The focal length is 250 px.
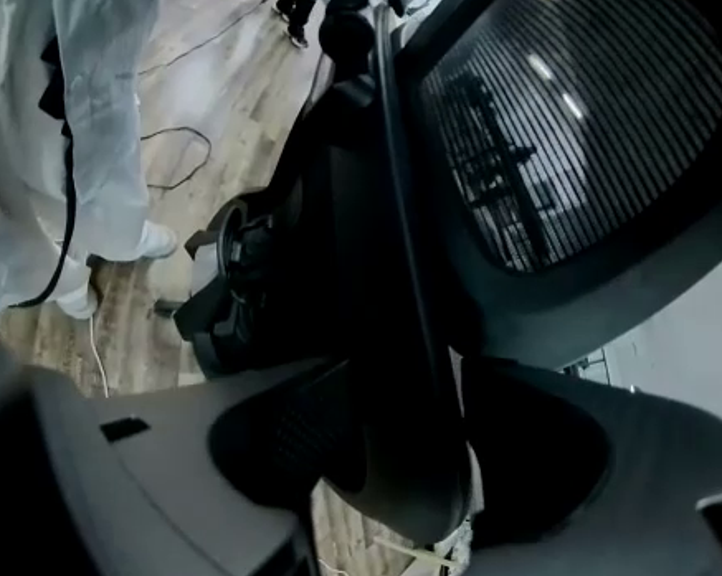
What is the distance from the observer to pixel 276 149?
3.997ft

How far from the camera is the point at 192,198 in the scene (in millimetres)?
905

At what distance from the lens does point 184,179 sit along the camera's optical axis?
0.887 m

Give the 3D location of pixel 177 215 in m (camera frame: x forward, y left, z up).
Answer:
(0.857, 0.718, 0.243)

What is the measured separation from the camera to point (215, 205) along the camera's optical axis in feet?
3.170

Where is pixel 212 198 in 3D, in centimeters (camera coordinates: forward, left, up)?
(96.1, 64.0, 34.5)

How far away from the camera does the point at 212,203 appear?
960 millimetres

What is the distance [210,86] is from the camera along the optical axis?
0.976 m

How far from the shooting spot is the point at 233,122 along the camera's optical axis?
3.478 ft

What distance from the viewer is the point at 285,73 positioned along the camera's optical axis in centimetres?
133.6

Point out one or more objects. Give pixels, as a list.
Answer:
- rim bar [413, 312]
